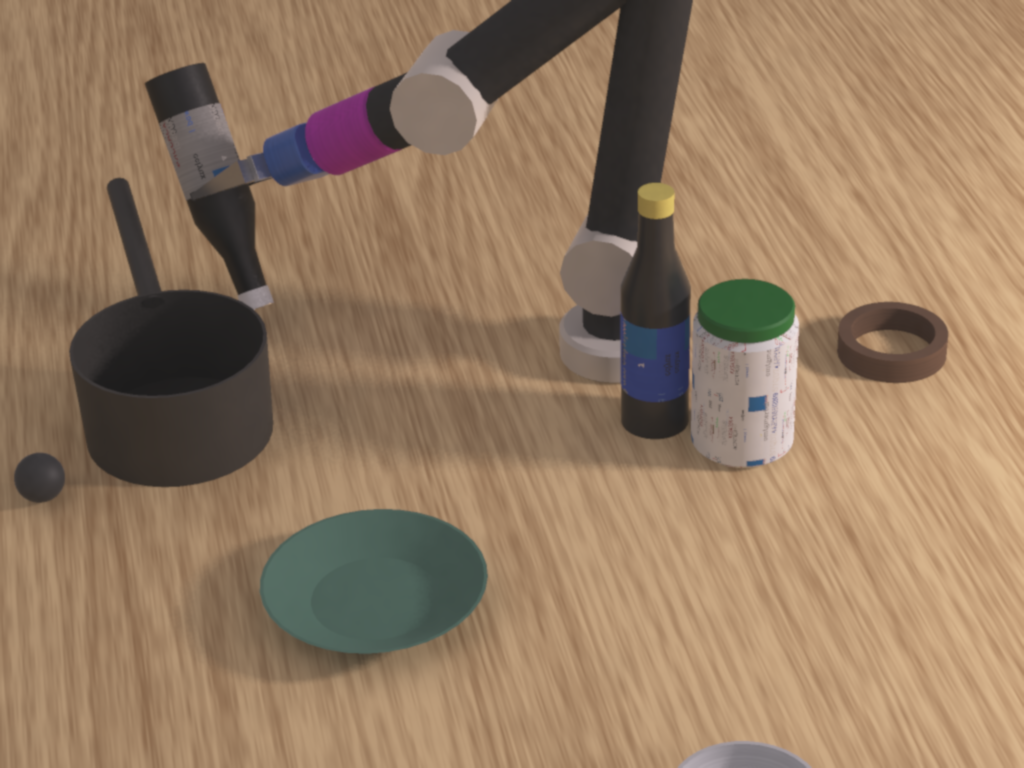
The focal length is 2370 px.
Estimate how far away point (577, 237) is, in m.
2.10
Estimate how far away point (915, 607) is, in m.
1.87
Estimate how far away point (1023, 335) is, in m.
2.18
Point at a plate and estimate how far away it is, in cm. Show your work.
Location: (373, 581)
Edges: (260, 581), (486, 581)
Apparent span = 486 - 260 = 226 px
Real span ≈ 18.0 cm
Depth = focal length * real span / apparent span = 2370 * 18.0 / 226 = 188.8 cm
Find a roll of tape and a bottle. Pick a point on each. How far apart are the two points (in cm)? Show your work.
Roll of tape: pixel (887, 362), depth ≈ 211.5 cm
Bottle: pixel (202, 162), depth ≈ 217.9 cm
Difference across the image ≈ 64.7 cm
Depth difference = 217.9 - 211.5 = 6.4 cm
Total distance = sqrt(difference across the image^2 + depth difference^2) = sqrt(64.7^2 + 6.4^2) = 65.0 cm
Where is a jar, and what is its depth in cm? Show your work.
Location: (744, 373)
Edges: (740, 467), (747, 279)
Apparent span = sqrt((747 - 740)^2 + (467 - 279)^2) = 188 px
Real span ≈ 16.0 cm
Depth = focal length * real span / apparent span = 2370 * 16.0 / 188 = 201.7 cm
